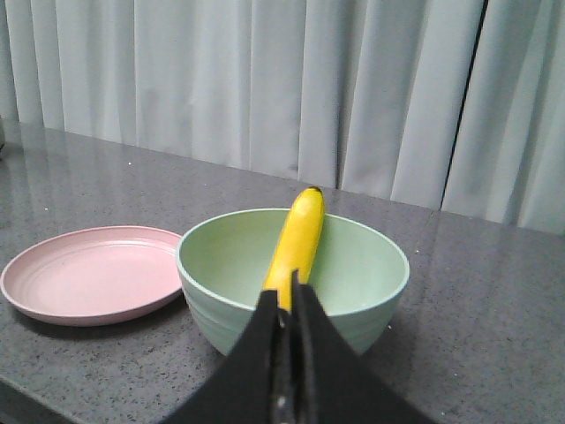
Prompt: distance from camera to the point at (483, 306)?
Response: 49.4 centimeters.

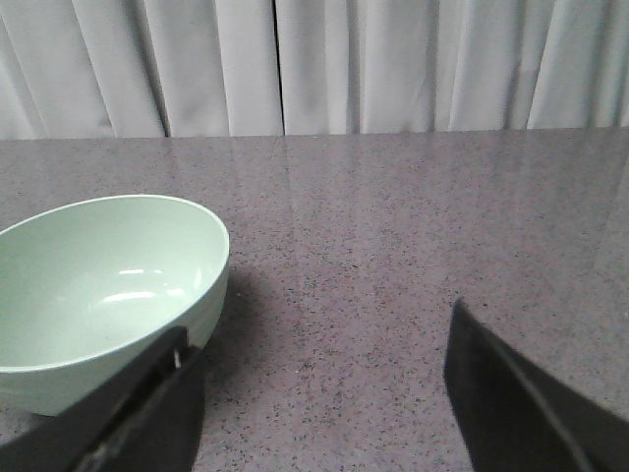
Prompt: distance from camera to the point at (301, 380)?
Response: 36.8 centimeters.

